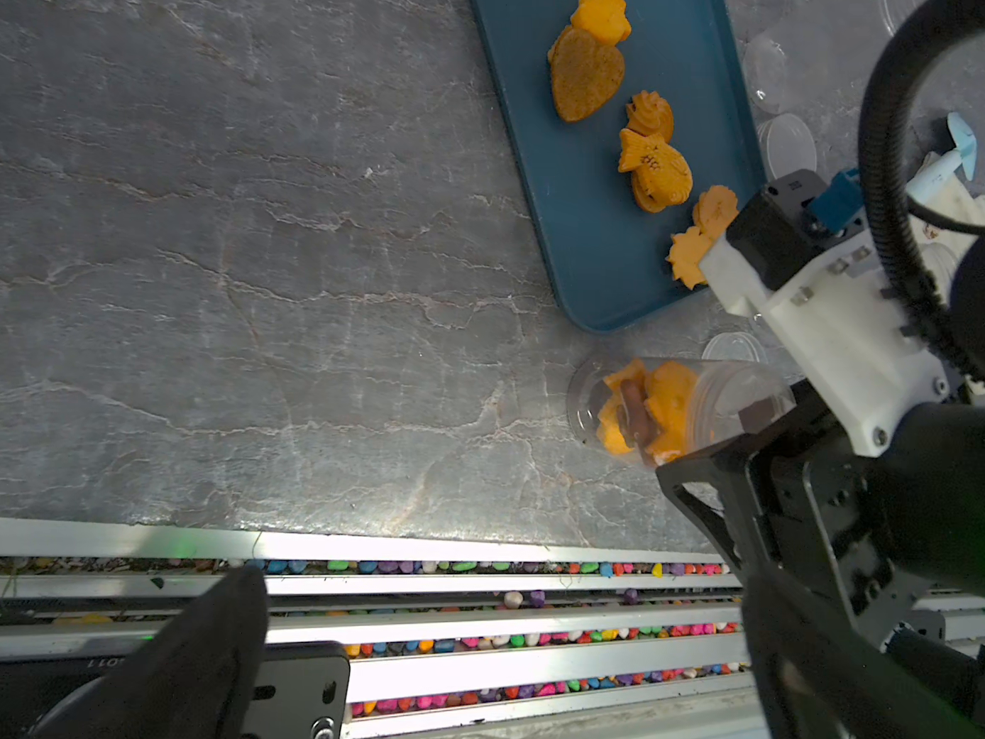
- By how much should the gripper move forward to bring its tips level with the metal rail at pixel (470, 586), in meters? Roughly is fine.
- 0.14 meters.
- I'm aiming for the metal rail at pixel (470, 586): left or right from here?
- Left.
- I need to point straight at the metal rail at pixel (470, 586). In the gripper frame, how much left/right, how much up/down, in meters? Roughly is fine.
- Left: 0.01 meters / down: 0.18 meters.
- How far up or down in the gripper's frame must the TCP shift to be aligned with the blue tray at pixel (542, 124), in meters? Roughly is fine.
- Up: 0.06 meters.
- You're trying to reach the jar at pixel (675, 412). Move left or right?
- Right.
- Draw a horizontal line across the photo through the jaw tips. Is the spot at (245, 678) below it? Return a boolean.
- True.
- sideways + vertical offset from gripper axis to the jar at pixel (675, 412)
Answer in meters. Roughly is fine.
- Right: 0.10 meters / down: 0.06 meters.
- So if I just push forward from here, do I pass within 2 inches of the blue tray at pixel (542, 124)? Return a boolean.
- False
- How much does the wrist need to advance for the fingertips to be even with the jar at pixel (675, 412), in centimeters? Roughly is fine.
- 14 centimeters.
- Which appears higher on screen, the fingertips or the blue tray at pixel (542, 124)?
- The blue tray at pixel (542, 124).
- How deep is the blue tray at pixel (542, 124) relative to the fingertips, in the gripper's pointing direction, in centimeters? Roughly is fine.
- 28 centimeters.
